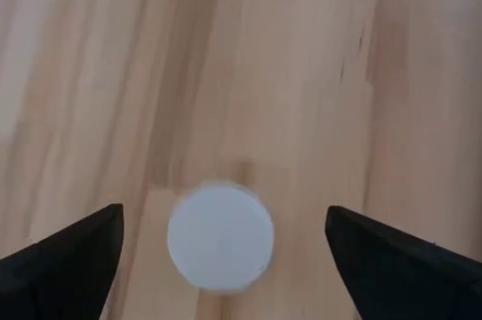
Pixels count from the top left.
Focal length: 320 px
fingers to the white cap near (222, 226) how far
The white cap near (222, 226) is 0.026 metres away.
